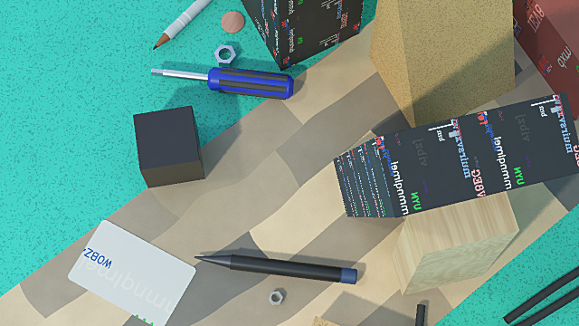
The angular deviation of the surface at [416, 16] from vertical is 24 degrees.
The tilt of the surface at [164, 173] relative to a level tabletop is 90 degrees.
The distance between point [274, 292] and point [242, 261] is 3 centimeters.
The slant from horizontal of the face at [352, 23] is 90 degrees.
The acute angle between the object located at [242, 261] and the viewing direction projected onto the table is 82 degrees.
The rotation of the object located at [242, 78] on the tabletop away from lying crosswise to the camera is 7 degrees.
